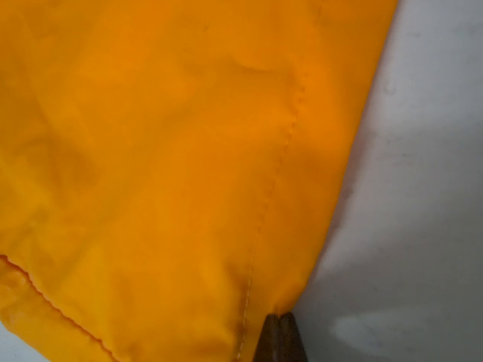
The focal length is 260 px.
> Along the tool's pointing axis, how far past the tip is the orange shorts at pixel x=113, y=113? Answer in a sentence.
The gripper's remaining advance to be level with the orange shorts at pixel x=113, y=113 is 48 millimeters.
> How far should you strafe to line up with the orange shorts at pixel x=113, y=113? Answer in a sentence.
The off-center distance of the orange shorts at pixel x=113, y=113 from the gripper centerline is 69 millimeters left.
